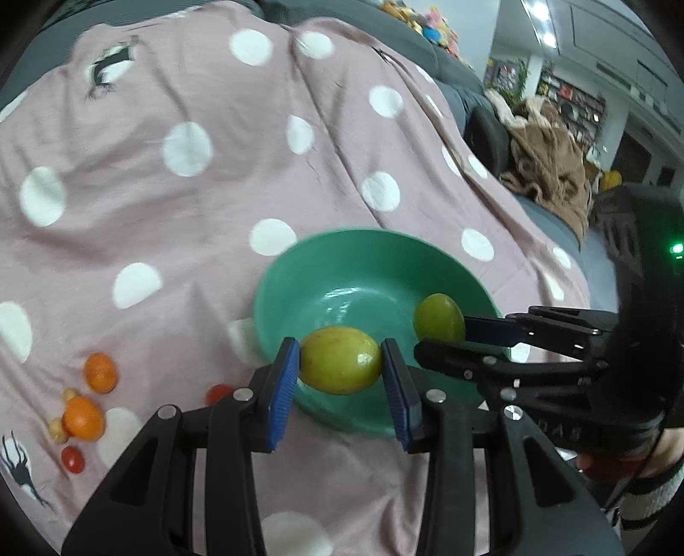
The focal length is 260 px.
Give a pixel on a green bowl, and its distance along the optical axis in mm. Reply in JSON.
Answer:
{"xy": [295, 274], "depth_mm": 248}

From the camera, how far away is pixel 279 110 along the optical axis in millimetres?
334

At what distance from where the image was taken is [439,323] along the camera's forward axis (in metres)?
0.157

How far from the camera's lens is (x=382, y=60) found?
1.328 ft

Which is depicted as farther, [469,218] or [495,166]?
[495,166]

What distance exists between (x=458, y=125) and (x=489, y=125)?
7.96 inches

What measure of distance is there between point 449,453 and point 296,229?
0.370 metres

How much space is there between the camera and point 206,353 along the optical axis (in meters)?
0.217

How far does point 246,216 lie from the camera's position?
357 millimetres

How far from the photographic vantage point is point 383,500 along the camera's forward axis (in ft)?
0.452

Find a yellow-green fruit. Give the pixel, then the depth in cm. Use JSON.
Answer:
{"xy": [340, 359], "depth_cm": 10.9}

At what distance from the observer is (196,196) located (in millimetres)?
291

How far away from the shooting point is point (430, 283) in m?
0.283

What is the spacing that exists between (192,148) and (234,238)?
0.460ft

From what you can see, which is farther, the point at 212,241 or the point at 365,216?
the point at 365,216

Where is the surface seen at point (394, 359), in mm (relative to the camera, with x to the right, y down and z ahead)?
(21, 32, 100)

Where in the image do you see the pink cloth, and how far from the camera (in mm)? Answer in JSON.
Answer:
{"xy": [213, 193], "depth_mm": 310}

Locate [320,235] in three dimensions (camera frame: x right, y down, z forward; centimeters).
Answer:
(-2.1, -4.4, 25.4)

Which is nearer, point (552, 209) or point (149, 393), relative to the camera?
point (149, 393)

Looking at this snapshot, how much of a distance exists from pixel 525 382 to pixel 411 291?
215 millimetres
